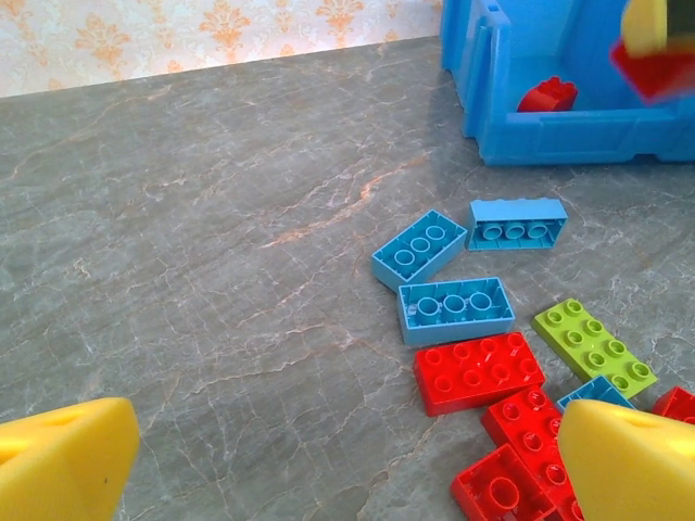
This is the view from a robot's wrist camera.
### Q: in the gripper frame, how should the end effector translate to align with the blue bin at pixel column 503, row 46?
Right: 110 mm, up: 79 mm

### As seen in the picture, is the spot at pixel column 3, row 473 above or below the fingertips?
Below

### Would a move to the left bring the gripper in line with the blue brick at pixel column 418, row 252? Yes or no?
No

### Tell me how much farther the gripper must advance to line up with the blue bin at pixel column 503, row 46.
274 mm

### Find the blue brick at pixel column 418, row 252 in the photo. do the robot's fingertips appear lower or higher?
Lower

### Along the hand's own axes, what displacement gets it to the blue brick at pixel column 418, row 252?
Right: 46 mm, down: 46 mm, forward: 189 mm

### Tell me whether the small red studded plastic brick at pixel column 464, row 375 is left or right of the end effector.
Right

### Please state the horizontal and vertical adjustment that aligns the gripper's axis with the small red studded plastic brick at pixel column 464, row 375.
Right: 62 mm, down: 80 mm

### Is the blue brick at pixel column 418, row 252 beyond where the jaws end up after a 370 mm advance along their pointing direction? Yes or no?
No

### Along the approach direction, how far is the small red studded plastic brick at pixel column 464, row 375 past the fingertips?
109 mm

